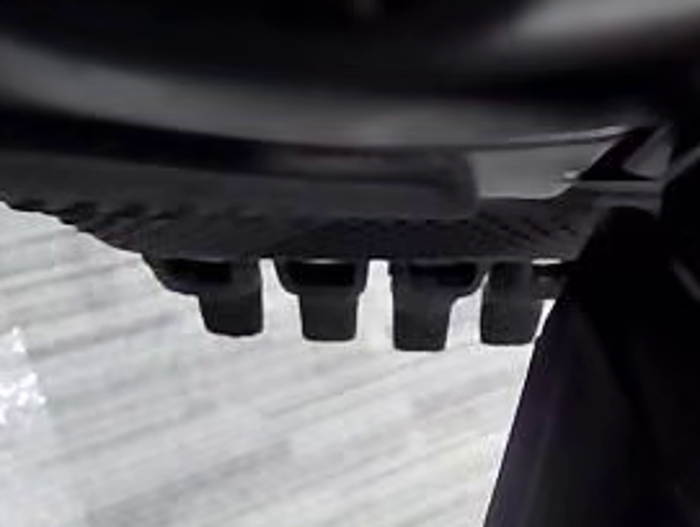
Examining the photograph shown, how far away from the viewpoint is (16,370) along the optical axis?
553mm

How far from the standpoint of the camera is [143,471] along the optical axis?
0.57 meters

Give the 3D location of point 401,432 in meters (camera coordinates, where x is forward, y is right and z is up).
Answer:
(0.652, 0.044, -0.147)

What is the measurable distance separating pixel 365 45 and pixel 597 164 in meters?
0.02

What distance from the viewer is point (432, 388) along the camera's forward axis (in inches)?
26.48

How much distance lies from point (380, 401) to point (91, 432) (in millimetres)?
235

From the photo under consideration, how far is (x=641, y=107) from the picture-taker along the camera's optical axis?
0.173ft

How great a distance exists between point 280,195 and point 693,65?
0.107 feet

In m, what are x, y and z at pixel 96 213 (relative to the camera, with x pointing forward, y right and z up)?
(0.077, -0.025, 0.004)

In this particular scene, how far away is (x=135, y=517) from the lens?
0.56 m

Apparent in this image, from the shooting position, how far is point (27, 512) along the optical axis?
0.53 metres

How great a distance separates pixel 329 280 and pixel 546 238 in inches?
1.83

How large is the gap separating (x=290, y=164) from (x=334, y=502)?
591 mm

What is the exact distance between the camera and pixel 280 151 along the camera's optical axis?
0.06 m

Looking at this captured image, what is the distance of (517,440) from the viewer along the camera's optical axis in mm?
62

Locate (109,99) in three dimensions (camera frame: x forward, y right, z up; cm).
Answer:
(5.6, -1.6, 1.1)

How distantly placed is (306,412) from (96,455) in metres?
0.17

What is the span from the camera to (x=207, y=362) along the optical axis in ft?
1.98
